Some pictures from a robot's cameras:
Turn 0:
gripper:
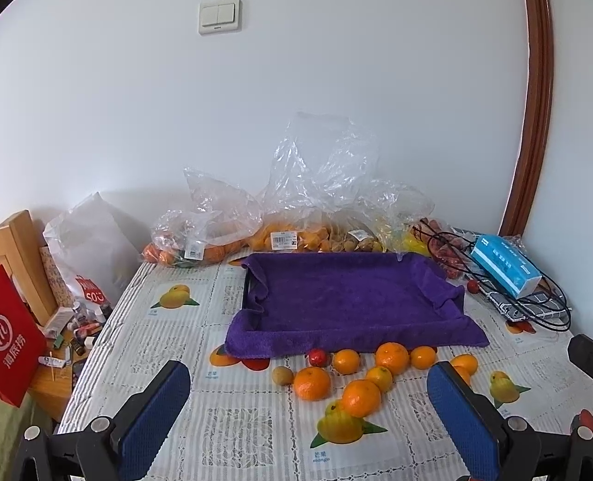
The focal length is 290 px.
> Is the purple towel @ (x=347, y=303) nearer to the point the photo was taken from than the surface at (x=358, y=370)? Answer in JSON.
{"answer": false}
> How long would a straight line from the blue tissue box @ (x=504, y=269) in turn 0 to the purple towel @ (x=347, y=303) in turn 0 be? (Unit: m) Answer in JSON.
{"answer_m": 0.344}
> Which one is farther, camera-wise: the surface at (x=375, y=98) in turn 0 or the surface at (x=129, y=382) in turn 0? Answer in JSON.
{"answer": "surface at (x=375, y=98) in turn 0"}
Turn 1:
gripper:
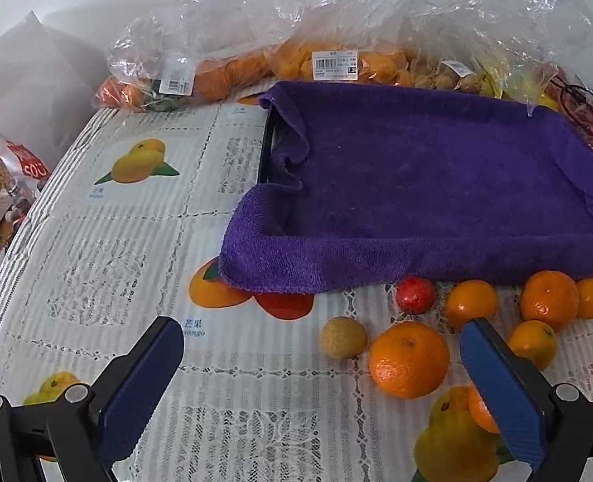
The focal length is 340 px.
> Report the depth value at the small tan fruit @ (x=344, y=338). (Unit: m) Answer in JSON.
{"answer_m": 0.178}
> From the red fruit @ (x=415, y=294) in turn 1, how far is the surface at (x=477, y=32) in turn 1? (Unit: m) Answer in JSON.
{"answer_m": 0.297}
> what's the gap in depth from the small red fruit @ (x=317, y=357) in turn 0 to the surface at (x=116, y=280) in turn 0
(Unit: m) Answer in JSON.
{"answer_m": 0.228}
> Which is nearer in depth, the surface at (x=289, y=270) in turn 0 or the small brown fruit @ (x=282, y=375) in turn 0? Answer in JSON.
{"answer": "small brown fruit @ (x=282, y=375) in turn 0"}
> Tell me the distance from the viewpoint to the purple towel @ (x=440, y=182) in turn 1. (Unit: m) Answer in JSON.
{"answer_m": 0.271}
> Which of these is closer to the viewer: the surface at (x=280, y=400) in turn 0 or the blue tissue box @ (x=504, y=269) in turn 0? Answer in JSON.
{"answer": "surface at (x=280, y=400) in turn 0"}
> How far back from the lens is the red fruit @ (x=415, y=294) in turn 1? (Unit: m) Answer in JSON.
{"answer_m": 0.191}
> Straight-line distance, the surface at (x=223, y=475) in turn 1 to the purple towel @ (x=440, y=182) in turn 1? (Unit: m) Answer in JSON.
{"answer_m": 0.266}
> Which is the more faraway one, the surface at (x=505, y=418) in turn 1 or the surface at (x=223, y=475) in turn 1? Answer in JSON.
{"answer": "surface at (x=223, y=475) in turn 1"}
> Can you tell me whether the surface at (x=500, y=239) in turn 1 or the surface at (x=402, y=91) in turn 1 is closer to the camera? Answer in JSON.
{"answer": "surface at (x=500, y=239) in turn 1"}
